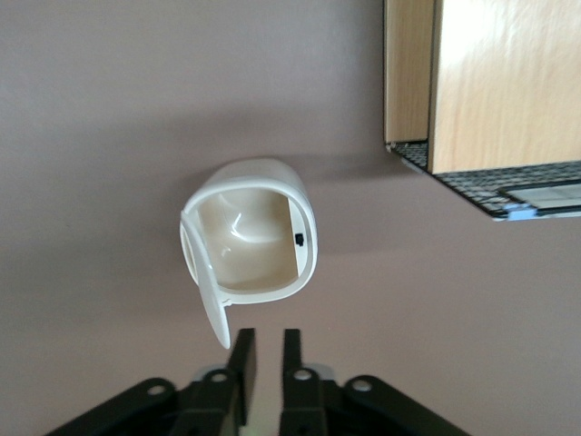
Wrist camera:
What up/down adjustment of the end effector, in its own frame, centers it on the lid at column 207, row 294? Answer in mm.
For the arm to point straight at the lid at column 207, row 294, its up/down shift in the end effector's frame is 40 mm down.
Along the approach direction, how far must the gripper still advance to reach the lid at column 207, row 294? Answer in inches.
6.6 in or so.
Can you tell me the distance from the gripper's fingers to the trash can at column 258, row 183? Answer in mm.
190 mm in a straight line.
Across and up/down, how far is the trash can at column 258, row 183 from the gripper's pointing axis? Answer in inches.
It's 1.0 in to the left and 2.5 in up.
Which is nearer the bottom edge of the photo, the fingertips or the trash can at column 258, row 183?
The fingertips are nearer the bottom of the photo than the trash can at column 258, row 183.
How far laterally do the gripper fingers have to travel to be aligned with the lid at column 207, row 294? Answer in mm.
73 mm to the left, approximately.
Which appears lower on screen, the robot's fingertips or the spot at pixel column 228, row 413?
The spot at pixel column 228, row 413 is lower in the image.
